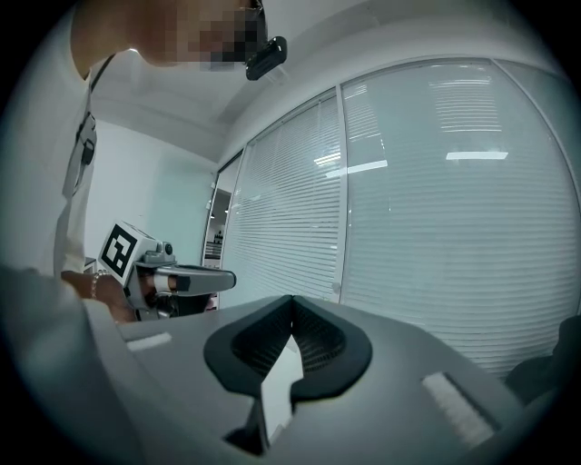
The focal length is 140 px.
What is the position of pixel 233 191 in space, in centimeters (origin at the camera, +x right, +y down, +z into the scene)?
(-59.8, -38.5, 131.3)

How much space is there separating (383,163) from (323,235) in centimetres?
38.2

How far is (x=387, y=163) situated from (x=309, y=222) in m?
0.418

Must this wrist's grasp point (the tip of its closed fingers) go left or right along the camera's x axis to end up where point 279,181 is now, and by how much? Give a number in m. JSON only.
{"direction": "left", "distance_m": 0.079}

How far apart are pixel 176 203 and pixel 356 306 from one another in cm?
230.3

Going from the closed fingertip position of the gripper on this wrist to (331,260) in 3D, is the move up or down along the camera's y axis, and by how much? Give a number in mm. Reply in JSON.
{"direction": "down", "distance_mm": 73}

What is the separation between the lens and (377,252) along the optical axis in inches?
16.53

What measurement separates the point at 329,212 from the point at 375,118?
0.516m

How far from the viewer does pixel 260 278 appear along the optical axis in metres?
0.791

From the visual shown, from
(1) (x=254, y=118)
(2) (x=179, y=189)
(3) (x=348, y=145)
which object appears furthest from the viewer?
(2) (x=179, y=189)

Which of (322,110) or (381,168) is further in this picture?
(322,110)

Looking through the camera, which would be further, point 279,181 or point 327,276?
point 279,181

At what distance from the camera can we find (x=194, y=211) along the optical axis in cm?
178.2

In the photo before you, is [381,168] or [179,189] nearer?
[381,168]

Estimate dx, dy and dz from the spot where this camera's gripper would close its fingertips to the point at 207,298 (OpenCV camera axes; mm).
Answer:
(-116, 48, 62)

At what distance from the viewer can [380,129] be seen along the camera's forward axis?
461mm

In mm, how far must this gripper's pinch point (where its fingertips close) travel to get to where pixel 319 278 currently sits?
482

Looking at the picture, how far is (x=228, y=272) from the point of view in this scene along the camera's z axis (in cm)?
17.7

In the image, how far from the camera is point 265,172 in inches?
39.56

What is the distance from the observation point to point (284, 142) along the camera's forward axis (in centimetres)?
93.1

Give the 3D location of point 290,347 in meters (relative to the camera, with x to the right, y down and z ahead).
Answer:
(-0.011, 0.581, 0.546)

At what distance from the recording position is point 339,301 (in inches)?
18.28

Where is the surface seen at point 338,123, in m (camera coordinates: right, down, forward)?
(0.256, -0.589, 0.630)

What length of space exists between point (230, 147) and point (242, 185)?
1074 millimetres

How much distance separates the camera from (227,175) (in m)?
2.046

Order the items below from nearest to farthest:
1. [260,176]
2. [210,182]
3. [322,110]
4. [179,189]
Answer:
[322,110] → [260,176] → [179,189] → [210,182]

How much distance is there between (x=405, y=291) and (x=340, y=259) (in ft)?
0.809
